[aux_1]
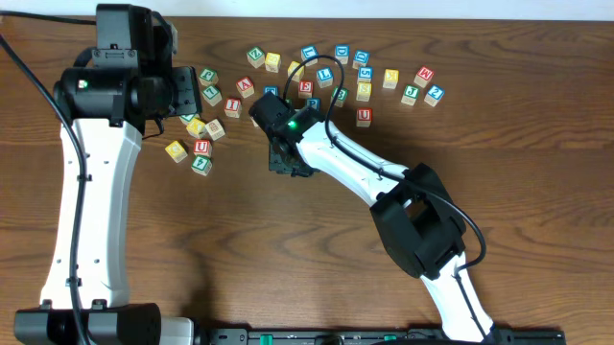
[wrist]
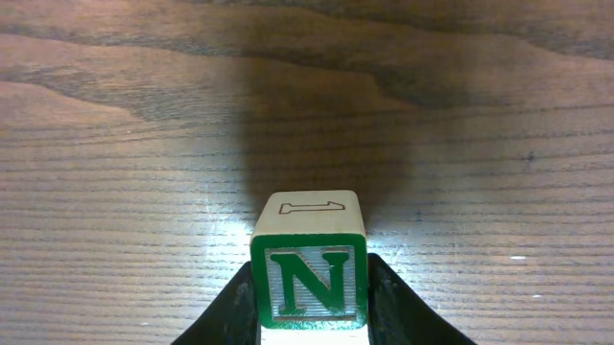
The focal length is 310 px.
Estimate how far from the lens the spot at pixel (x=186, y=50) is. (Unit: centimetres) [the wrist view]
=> Roughly 9.7 centimeters
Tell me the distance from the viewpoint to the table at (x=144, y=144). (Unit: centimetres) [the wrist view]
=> Roughly 10.6 centimeters
